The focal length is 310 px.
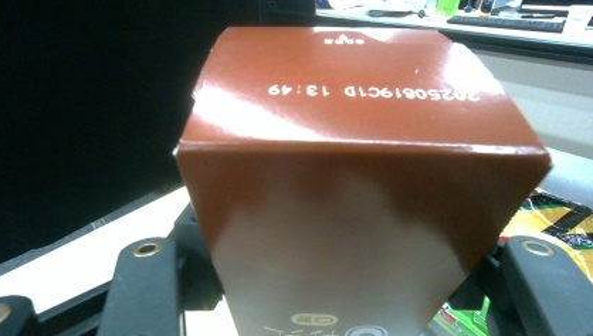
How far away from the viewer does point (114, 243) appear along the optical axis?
1.458ft

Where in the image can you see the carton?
[356, 175]

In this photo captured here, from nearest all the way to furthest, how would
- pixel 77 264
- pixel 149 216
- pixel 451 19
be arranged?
pixel 77 264 < pixel 149 216 < pixel 451 19

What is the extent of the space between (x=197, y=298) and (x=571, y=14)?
1.888m

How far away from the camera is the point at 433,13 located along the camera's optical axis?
1.619 m

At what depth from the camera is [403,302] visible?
0.081 m

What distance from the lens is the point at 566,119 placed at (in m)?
1.218

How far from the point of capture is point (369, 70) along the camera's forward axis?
6.4cm

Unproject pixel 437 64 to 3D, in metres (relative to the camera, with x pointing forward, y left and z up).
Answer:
(0.067, -0.030, 0.022)

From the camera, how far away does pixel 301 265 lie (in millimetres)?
69

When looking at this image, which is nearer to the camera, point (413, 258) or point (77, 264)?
point (413, 258)

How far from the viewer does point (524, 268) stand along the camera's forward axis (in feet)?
0.206

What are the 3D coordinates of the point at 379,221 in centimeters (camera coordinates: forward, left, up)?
(5.8, -1.6, -1.0)

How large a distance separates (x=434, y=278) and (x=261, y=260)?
0.041 meters

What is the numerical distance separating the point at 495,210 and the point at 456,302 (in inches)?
1.65

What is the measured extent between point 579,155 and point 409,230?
162.7cm

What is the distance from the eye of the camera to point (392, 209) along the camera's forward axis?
0.056m
